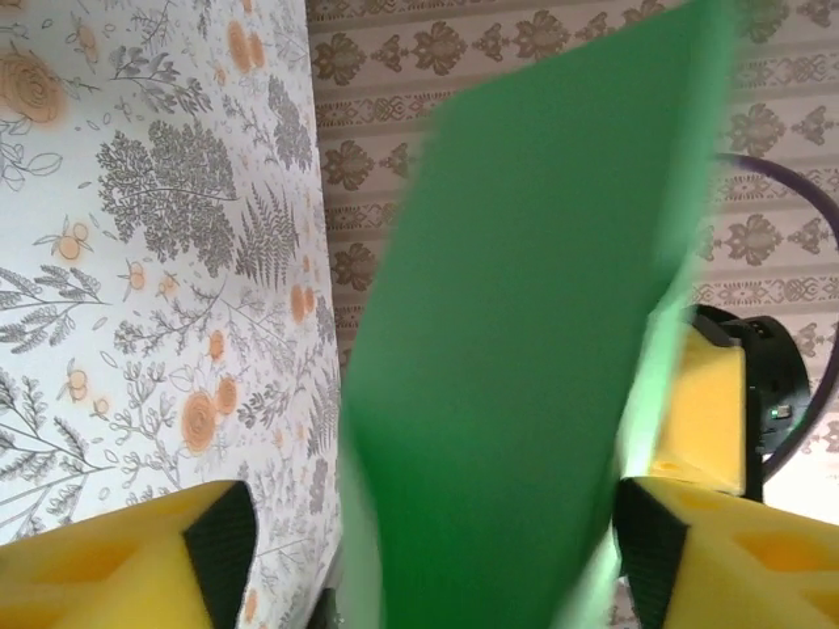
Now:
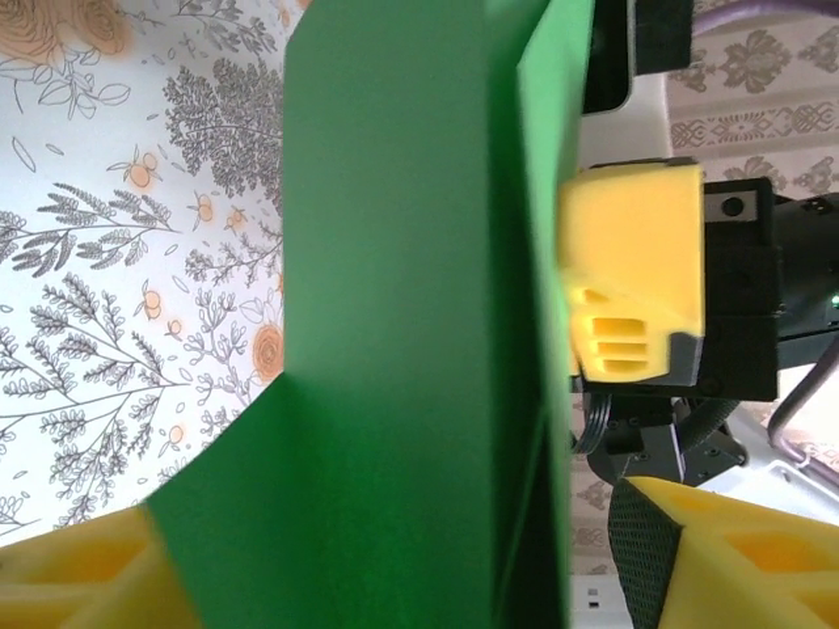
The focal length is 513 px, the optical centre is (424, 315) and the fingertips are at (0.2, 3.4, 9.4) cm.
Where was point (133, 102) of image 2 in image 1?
[64, 171]
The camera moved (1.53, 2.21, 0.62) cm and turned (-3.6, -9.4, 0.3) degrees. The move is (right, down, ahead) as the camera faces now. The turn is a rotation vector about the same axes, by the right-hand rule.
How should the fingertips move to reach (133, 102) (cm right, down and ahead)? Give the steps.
In image 1: (64, 171)
Lens distortion: small
With the camera's turn undone = (64, 171) rotated by (3.6, 9.4, -0.3) degrees = (172, 152)
Disparity in y = 152 - 102 = 50 px
Pixels from centre = 152 - 315 = -163 px
Depth = (focal length · move down - pixels from centre · move ahead) / disparity = (513 · 2.21 - (-163) · 0.62) / 50 = (1133.73 - (-101.06)) / 50 = 1234.79 / 50 = 24.7 cm
Right of the camera ≈ -14.3 cm
Down from the camera ≈ -10.3 cm
From the fingertips = (right, down, depth) - fingertips = (-14.3, -10.3, 24.7) - (0.2, 3.4, 9.4) = (-14.5, -13.7, 15.3) cm
Is that point where the fingertips would close? no
